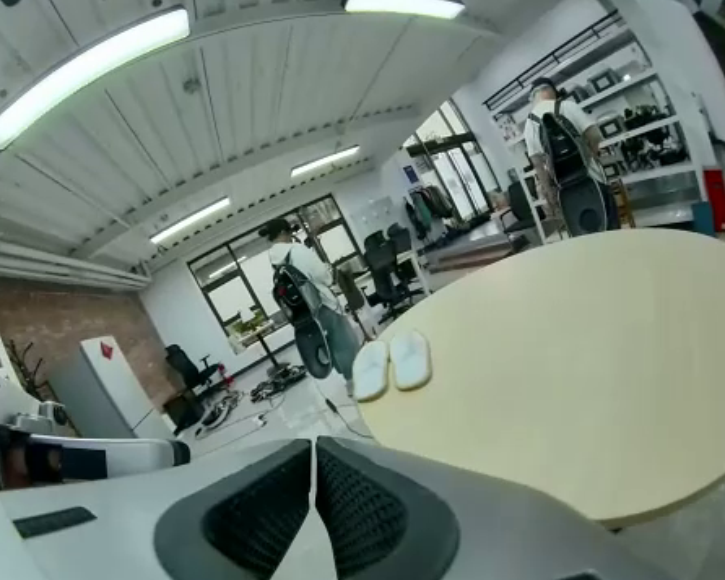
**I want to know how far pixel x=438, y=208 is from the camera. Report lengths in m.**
around 5.74 m

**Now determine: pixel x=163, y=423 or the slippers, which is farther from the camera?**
pixel x=163, y=423

